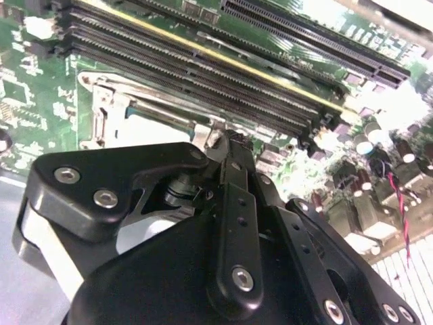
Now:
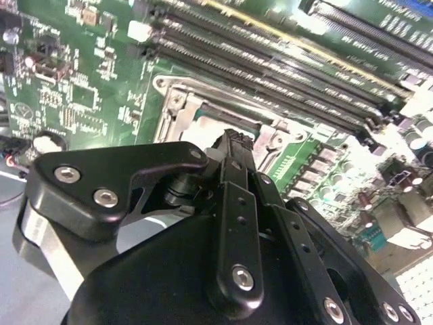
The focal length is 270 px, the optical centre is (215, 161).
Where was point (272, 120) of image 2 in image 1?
[207, 120]
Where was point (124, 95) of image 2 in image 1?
[54, 91]
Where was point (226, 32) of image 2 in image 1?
[138, 27]
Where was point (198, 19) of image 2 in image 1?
[106, 14]
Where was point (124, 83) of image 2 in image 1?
[52, 79]
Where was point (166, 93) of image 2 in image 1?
[92, 90]
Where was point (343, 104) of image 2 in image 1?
[279, 105]
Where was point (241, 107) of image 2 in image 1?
[171, 106]
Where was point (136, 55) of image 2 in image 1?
[42, 55]
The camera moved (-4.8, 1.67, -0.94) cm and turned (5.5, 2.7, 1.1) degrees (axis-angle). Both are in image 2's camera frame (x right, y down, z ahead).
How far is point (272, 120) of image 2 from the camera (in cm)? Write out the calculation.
Same point in image 1: (207, 120)
Lens distortion: small
With the camera's turn undone = (207, 120) rotated by (-5.5, -2.7, -1.1) degrees = (194, 146)
Disparity in x = 194 - 272 = -78 px
Pixels from centre = 194 - 215 = -21 px
Depth = (focal length * move right - pixels from centre * move ahead) / disparity = (270 * (-4.8) - (-21) * (-0.94)) / (-78) = (-1296 - 19.74) / (-78) = -1315.74 / (-78) = 16.9 cm
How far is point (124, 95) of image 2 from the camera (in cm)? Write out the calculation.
Same point in image 1: (54, 91)
Lens distortion: small
With the camera's turn undone = (54, 91) rotated by (-5.5, -2.7, -1.1) degrees = (39, 120)
Disparity in x = 39 - 124 = -85 px
Pixels from centre = 39 - 215 = -176 px
Depth = (focal length * move right - pixels from centre * move ahead) / disparity = (270 * (-4.8) - (-176) * (-0.94)) / (-85) = (-1296 - 165.44) / (-85) = -1461.44 / (-85) = 17.2 cm
